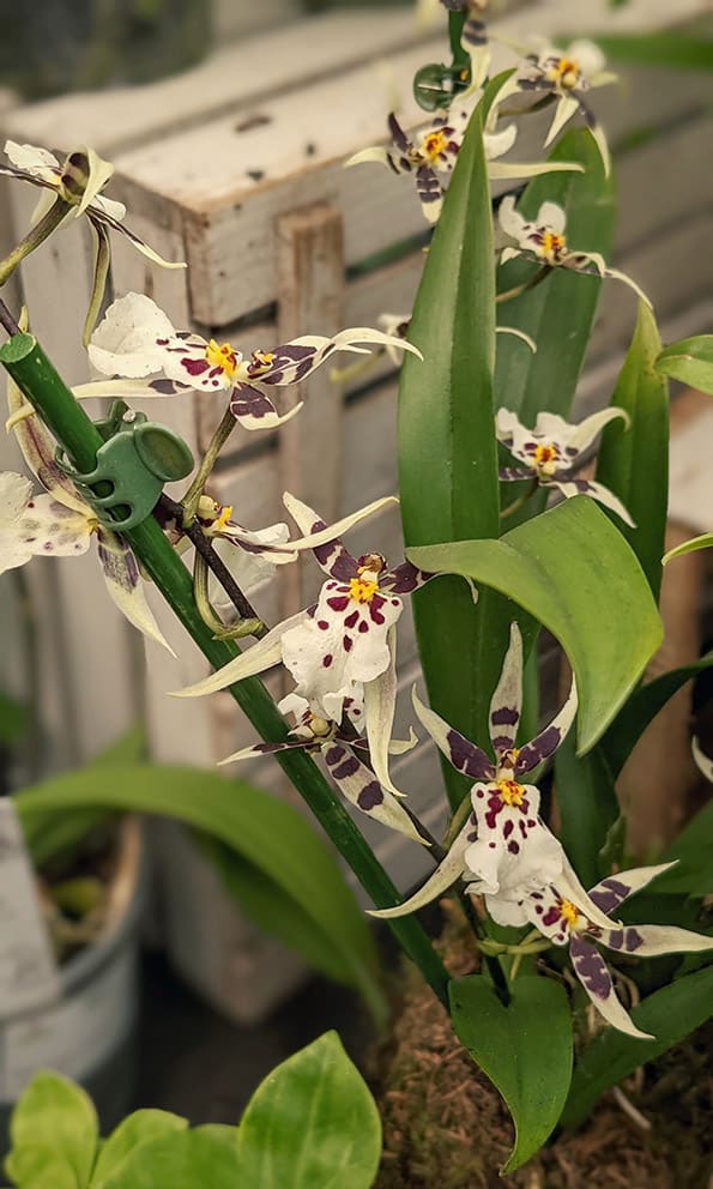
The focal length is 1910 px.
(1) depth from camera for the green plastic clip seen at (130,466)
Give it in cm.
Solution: 45.7
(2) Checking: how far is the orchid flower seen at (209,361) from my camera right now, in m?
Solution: 0.467
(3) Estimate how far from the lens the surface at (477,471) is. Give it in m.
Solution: 0.520
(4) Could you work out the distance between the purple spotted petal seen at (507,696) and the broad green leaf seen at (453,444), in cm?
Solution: 7.1
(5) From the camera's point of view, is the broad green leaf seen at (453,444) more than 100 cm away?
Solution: No.
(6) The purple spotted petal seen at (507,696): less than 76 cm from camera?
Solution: Yes.
